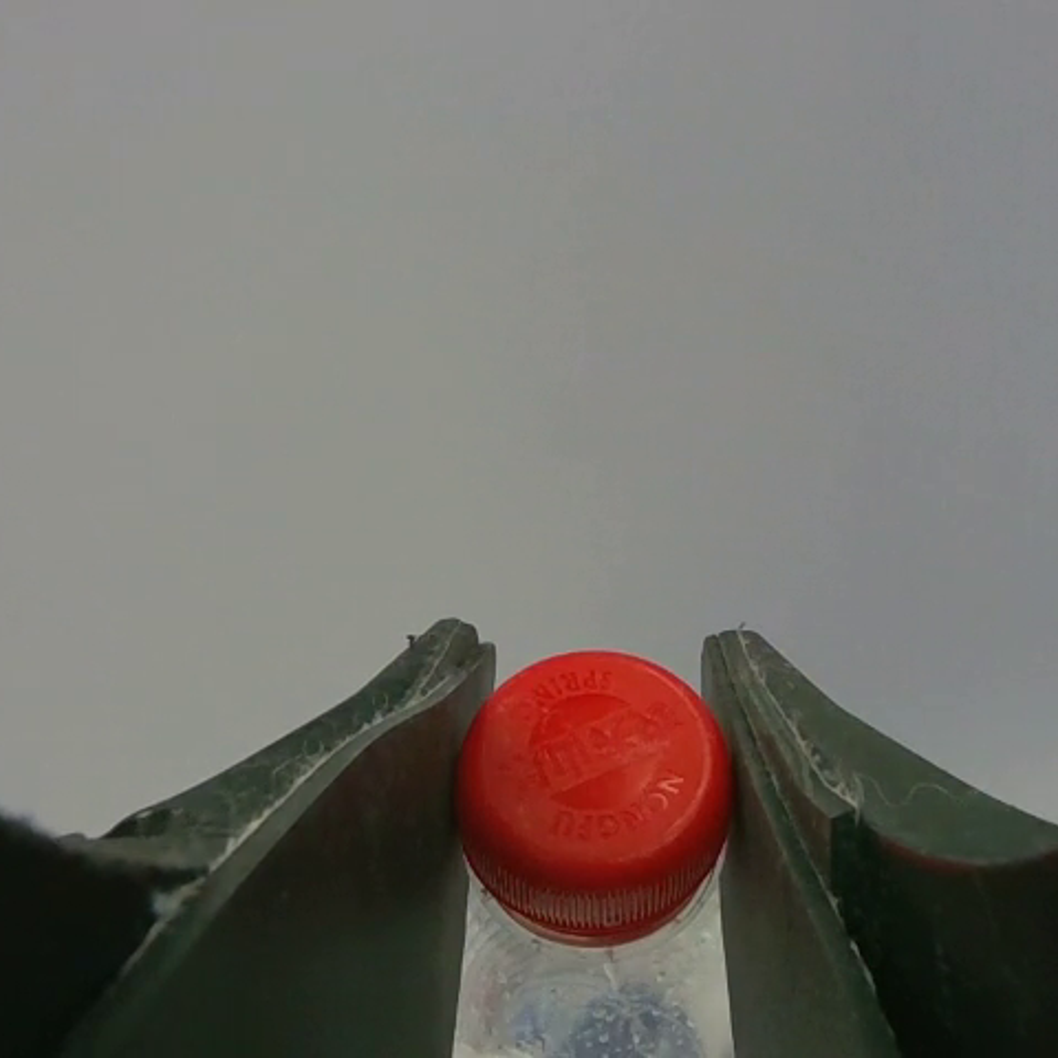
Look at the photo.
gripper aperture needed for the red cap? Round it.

About 0.03 m across.

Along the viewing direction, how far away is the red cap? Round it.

0.11 m or so.

